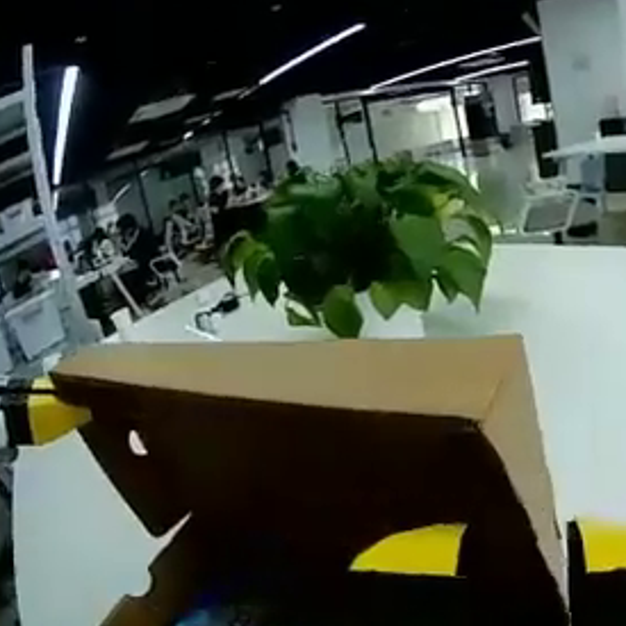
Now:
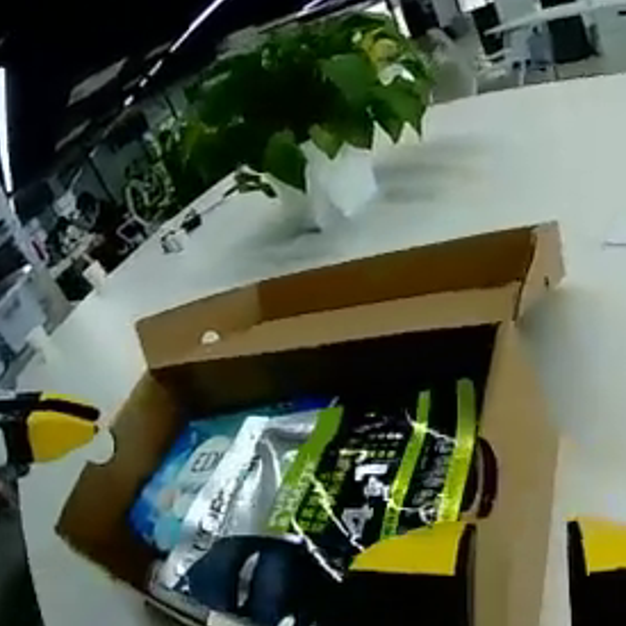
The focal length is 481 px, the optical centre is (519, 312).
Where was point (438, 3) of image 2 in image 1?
[500, 109]
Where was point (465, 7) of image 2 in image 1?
[526, 118]
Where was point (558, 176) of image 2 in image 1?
[607, 380]
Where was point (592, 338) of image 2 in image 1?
hidden
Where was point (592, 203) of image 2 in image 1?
out of view
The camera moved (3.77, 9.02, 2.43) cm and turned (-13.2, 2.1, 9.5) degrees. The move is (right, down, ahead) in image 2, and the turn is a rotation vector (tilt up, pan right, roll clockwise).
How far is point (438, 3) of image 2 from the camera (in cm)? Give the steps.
In image 1: (500, 109)
Lens distortion: too large to triangulate
Depth ≈ 495.2 cm
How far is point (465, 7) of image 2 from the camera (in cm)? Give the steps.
In image 1: (526, 118)
Lens distortion: too large to triangulate
Depth ≈ 493.7 cm
